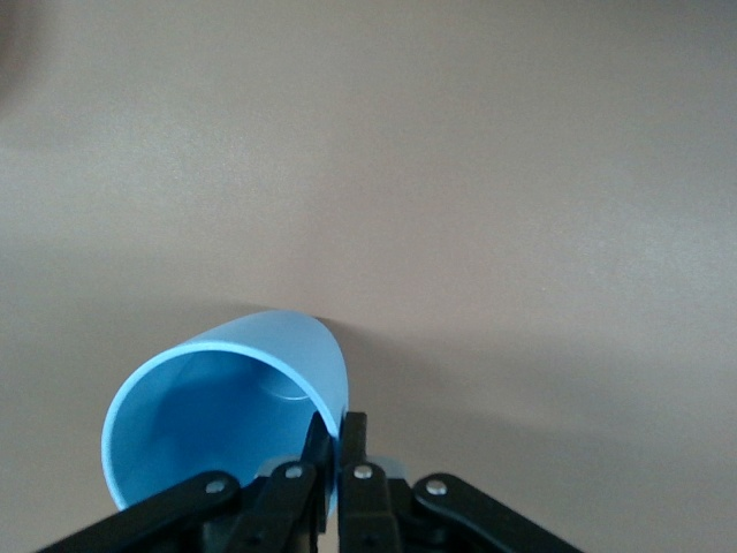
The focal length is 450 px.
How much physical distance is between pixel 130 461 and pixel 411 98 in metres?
0.22

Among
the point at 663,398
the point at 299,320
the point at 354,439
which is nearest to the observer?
the point at 354,439

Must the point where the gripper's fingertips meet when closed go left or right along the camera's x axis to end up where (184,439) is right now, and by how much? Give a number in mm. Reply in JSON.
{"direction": "left", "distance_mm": 63}

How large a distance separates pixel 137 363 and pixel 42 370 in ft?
0.19

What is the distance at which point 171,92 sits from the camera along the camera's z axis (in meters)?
0.25

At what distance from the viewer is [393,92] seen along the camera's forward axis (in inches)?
9.78

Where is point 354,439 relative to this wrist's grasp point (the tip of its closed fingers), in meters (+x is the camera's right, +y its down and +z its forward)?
(0.005, -0.010, -0.026)

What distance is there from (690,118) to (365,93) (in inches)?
7.19

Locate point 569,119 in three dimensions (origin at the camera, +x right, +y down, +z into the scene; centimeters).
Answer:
(11.1, -8.9, 24.8)

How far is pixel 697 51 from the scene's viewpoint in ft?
0.80

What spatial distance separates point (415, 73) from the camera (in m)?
0.25

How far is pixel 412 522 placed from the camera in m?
0.11

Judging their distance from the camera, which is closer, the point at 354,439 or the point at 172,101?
the point at 354,439

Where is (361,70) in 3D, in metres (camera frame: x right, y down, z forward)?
(-0.006, -0.116, 0.248)

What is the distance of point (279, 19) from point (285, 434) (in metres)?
0.22

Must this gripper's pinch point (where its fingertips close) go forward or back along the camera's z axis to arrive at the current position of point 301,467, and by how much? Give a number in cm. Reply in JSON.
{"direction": "back", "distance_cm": 4.5}

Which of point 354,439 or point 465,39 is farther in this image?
point 465,39

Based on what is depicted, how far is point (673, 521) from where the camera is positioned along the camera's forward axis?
0.869ft

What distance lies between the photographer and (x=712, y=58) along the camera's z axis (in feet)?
0.80

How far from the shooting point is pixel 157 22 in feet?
0.81

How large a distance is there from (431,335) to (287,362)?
13.6 cm

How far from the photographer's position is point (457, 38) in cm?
24.6

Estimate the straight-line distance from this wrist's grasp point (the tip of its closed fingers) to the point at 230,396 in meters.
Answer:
0.08

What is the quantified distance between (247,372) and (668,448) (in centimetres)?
24.9

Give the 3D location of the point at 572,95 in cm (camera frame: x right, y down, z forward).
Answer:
(11.3, -10.2, 24.7)

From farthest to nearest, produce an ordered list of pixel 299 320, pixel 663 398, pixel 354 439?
pixel 663 398 > pixel 299 320 > pixel 354 439
